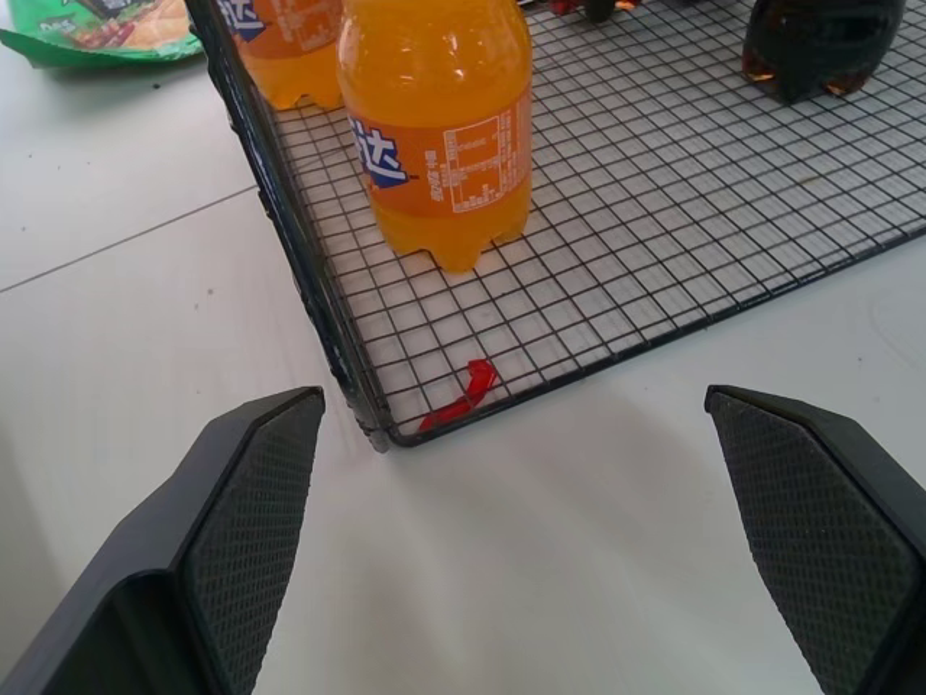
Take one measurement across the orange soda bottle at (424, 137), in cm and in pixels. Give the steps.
Real size ≈ 5.8 cm
Opposite edges: (355, 137), (530, 137)
Apparent size = 530 - 355 = 175 px
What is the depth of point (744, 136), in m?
0.258
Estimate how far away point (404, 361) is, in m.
0.206
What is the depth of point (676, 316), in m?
0.203
